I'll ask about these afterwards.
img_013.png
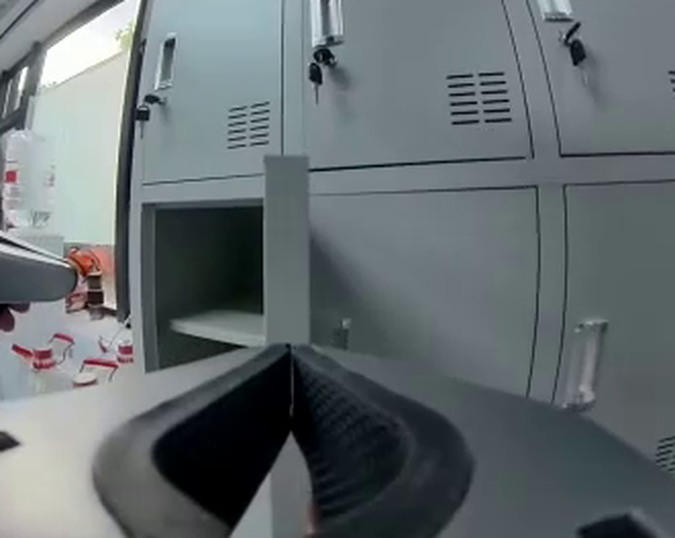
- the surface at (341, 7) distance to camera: 1.0 feet
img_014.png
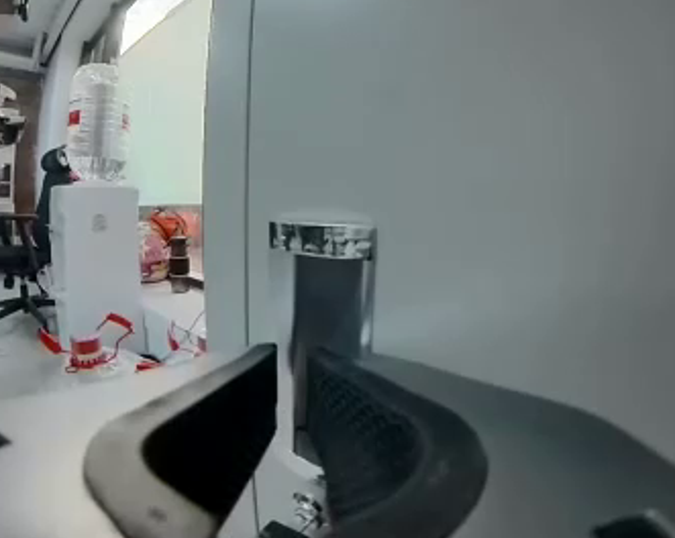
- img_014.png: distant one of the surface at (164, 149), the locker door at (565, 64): the surface at (164, 149)
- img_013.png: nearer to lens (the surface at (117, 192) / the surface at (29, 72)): the surface at (117, 192)
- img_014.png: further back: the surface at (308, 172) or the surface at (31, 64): the surface at (31, 64)
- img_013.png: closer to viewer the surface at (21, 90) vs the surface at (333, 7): the surface at (333, 7)
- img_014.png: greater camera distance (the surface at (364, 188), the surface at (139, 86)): the surface at (139, 86)
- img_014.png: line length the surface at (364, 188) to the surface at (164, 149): 5.8 feet
